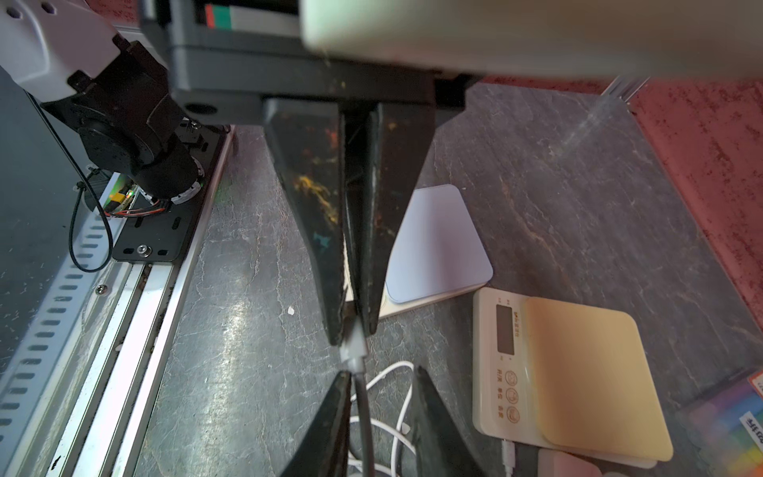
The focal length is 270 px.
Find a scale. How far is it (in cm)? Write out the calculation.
Location: (562, 384)
Opposite edges: (473, 361), (656, 394)
Size in the image = sqrt((656 - 473)^2 + (394 - 361)^2) = 186 px
Actual size ≈ 17.9 cm
Distance from the camera = focal length * actual size / size in the image = 270 * 17.9 / 186 = 26.0 cm
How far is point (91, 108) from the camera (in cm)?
20.3
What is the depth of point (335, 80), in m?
0.07
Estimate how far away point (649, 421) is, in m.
0.25
